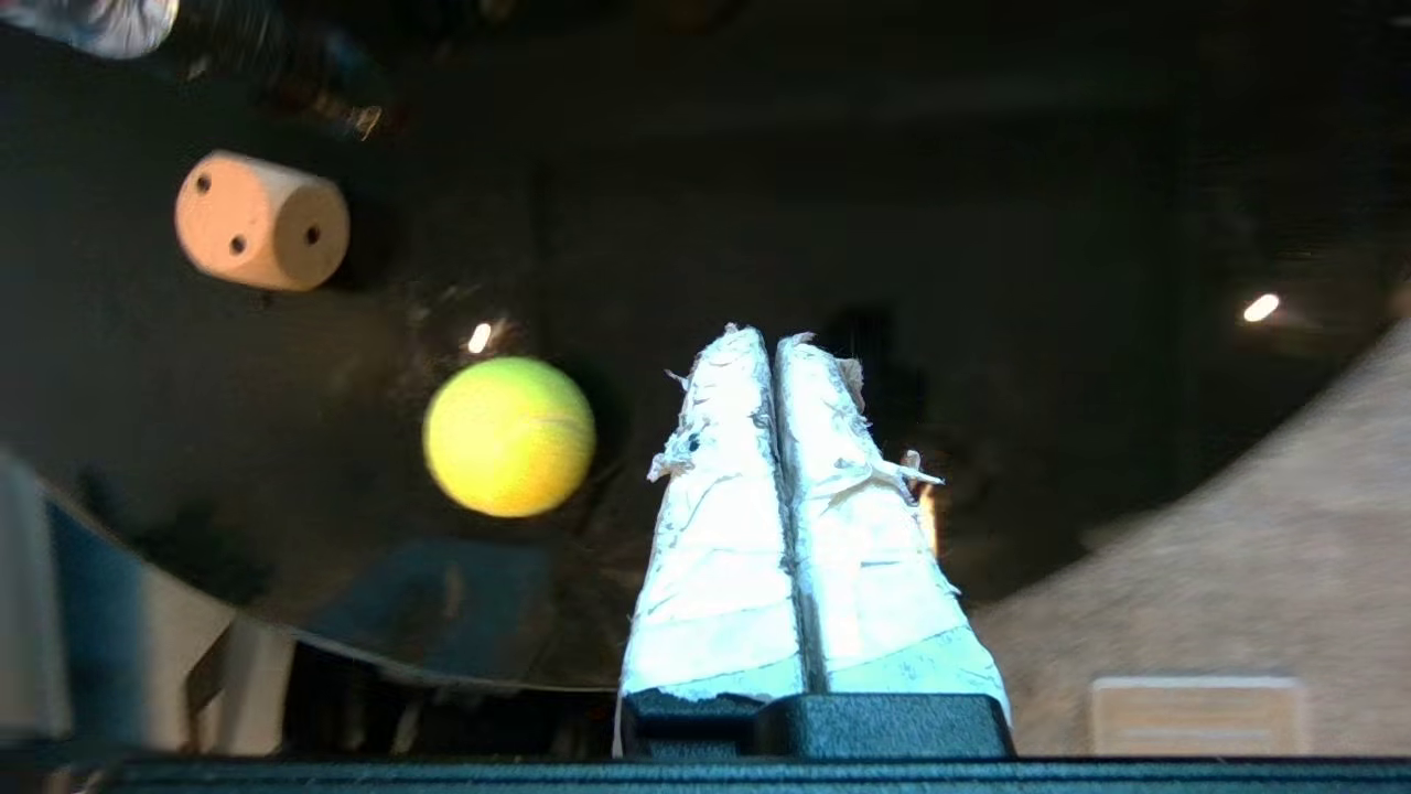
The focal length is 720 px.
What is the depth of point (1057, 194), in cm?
27.7
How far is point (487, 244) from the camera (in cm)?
33.3
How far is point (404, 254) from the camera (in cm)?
34.3
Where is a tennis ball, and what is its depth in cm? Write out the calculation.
Position in the image: (507, 431)
Edge pixels: (423, 437), (594, 437)
Size in pixels = 594 - 423 = 171 px
True size ≈ 6.9 cm
Depth = focal length * true size / size in pixels = 720 * 6.9 / 171 = 29.1 cm
